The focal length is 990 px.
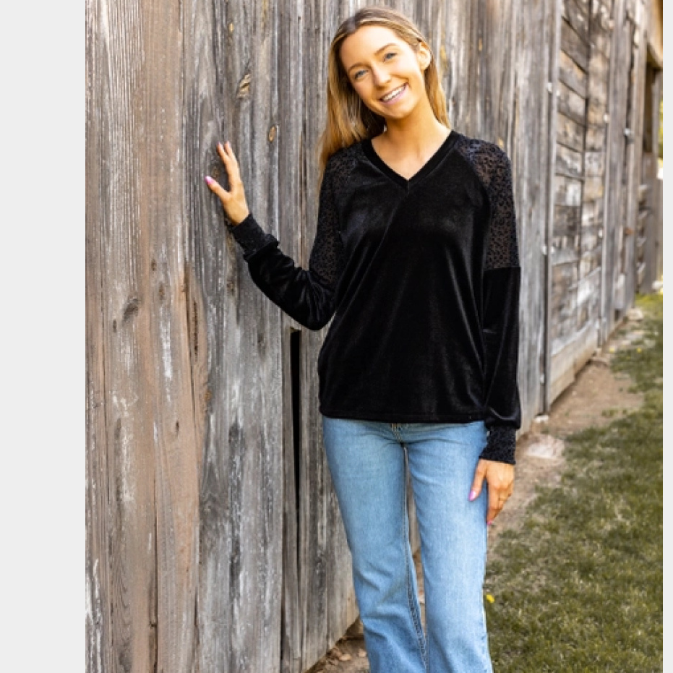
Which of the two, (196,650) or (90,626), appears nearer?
(90,626)

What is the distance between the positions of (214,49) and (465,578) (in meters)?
1.39

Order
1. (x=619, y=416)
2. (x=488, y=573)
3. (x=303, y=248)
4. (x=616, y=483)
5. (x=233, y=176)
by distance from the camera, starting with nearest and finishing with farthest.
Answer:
1. (x=233, y=176)
2. (x=303, y=248)
3. (x=488, y=573)
4. (x=616, y=483)
5. (x=619, y=416)

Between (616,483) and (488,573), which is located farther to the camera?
(616,483)

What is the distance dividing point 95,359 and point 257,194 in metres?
0.86

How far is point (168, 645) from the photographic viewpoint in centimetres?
232

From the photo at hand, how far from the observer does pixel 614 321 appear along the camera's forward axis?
35.3 feet

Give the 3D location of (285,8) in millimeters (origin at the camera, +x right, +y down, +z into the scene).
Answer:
(-140, -891, 2666)

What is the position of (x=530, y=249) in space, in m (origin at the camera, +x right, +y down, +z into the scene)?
(1.18, -0.53, 5.96)

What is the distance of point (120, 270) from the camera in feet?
6.58

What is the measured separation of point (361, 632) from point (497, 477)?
1379 millimetres

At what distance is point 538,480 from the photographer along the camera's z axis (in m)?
5.42

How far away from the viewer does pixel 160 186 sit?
2.15m

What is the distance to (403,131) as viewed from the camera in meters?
2.44

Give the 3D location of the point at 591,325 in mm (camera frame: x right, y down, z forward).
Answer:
(2303, -97, 8858)

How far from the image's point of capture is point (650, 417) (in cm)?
659

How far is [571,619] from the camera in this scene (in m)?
3.60

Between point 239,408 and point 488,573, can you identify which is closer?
point 239,408

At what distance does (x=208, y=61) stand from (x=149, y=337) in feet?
2.23

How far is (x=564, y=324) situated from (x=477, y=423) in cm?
537

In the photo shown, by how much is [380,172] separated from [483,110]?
2574mm

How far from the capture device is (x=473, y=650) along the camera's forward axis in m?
2.33

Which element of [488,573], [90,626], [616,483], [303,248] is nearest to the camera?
[90,626]
